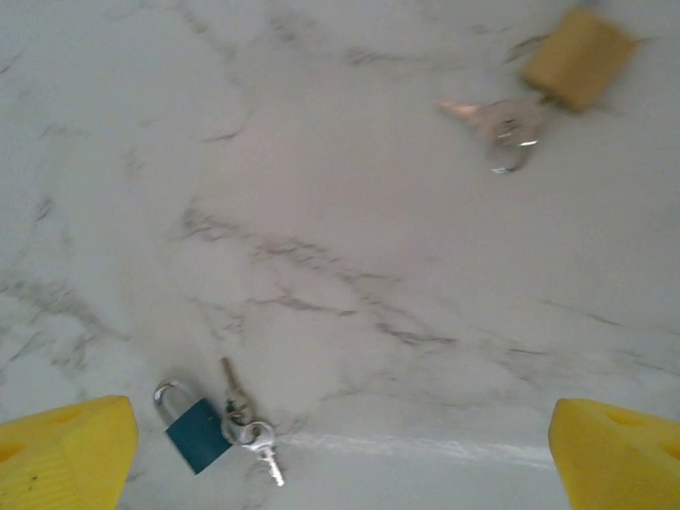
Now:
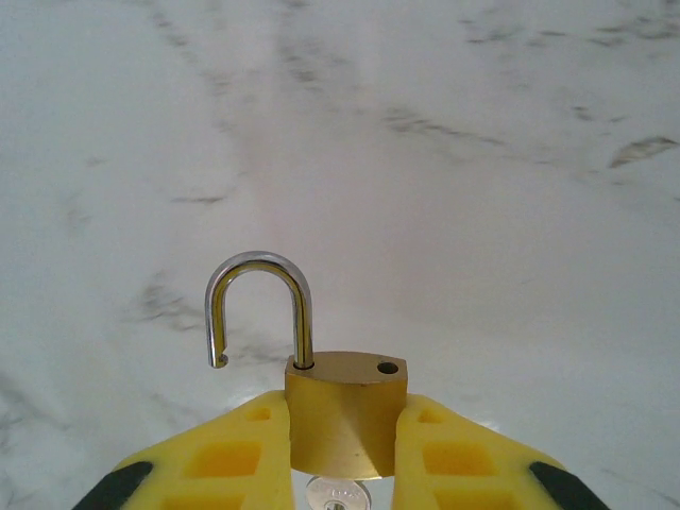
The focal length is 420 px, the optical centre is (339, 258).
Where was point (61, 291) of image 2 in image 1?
[122, 226]
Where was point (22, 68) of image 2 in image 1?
[96, 66]
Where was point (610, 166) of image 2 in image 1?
[506, 63]
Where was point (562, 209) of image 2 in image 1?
[477, 100]
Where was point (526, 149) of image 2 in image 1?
[445, 61]
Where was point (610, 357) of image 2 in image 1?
[531, 206]
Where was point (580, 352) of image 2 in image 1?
[508, 206]
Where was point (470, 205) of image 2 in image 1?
[412, 108]
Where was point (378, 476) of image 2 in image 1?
moved
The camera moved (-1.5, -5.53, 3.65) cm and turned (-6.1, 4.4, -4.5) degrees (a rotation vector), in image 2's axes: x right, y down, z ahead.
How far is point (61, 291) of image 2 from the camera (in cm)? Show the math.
Same point in image 1: (122, 226)
Lens distortion: small
Without the rotation = (122, 226) rotated by (6.1, -4.4, 4.5) degrees = (81, 159)
Parallax in y = 159 − 291 = -132 px
Pixels from centre = 159 − 258 = -99 px
Depth = (focal length × move down − pixels from centre × move ahead) / parallax = (420 × (-5.53) − (-99) × 3.65) / (-132) = (-2322.6 − (-361.35)) / (-132) = -1961.25 / (-132) = 14.9 cm
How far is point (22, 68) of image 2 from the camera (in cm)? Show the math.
Same point in image 1: (96, 66)
Lens distortion: small
Without the rotation = (96, 66) rotated by (6.1, -4.4, 4.5) degrees = (54, -25)
Parallax in y = -25 − 68 = -93 px
Pixels from centre = -25 − 258 = -283 px
Depth = (focal length × move down − pixels from centre × move ahead) / parallax = (420 × (-5.53) − (-283) × 3.65) / (-93) = (-2322.6 − (-1032.95)) / (-93) = -1289.65 / (-93) = 13.9 cm
